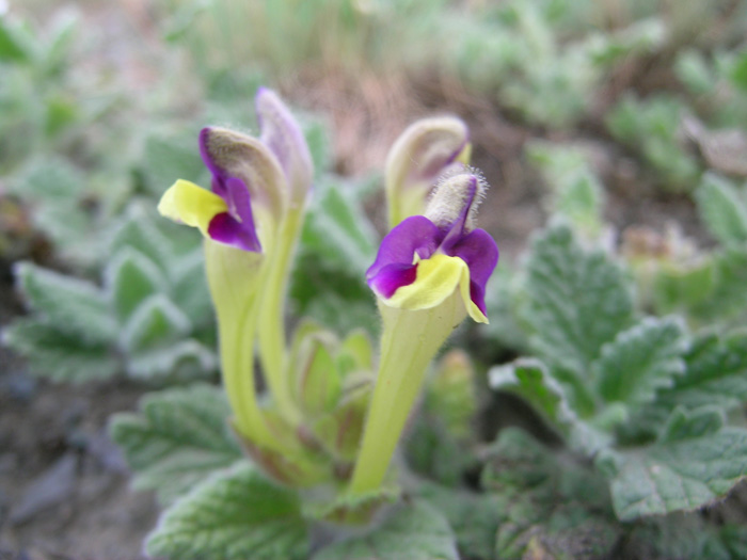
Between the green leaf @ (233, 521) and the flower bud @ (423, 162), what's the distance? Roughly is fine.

0.04 m

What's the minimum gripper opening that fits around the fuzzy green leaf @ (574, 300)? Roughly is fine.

0.01 m

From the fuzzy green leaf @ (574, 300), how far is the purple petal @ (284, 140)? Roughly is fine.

0.03 m

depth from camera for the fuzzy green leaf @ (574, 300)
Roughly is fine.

0.09 m

